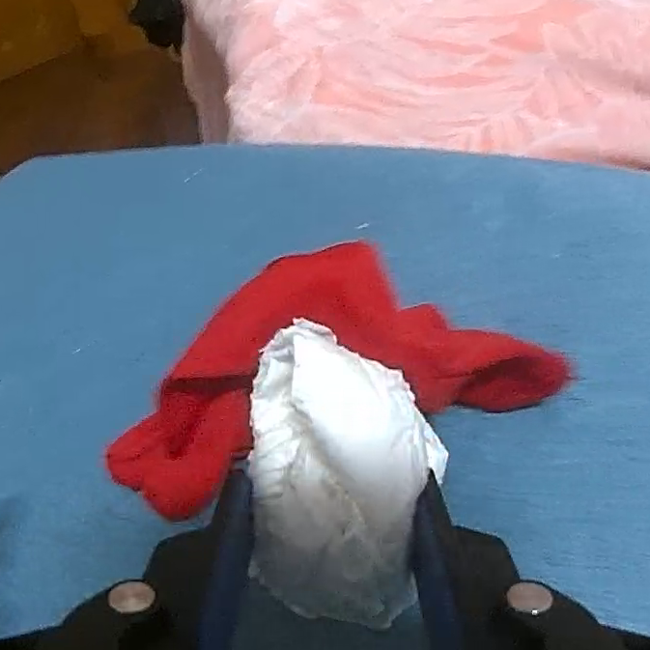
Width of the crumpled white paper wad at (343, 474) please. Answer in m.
approximately 0.034 m
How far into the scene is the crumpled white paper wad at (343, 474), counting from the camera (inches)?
approximately 4.2 in
